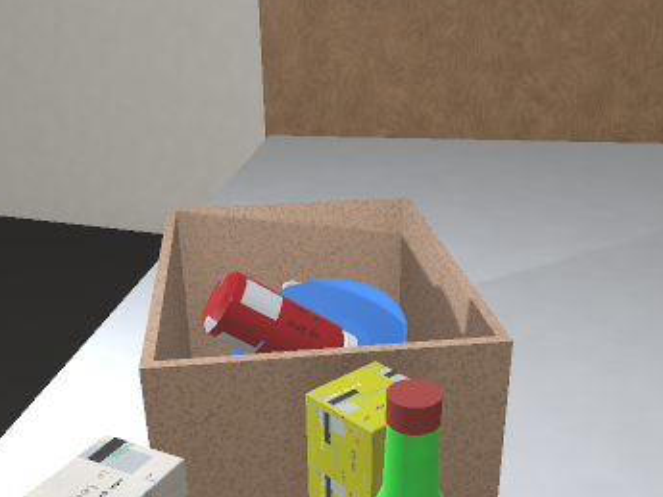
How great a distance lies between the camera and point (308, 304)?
81.5cm

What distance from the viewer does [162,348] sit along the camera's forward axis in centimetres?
69.1

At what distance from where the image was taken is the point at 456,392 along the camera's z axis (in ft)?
2.141

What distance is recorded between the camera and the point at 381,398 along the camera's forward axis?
0.576 m

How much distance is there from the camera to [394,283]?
1.042 metres

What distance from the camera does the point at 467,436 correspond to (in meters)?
0.670

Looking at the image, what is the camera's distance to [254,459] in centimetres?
65.1

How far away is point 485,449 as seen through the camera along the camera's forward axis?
2.224ft
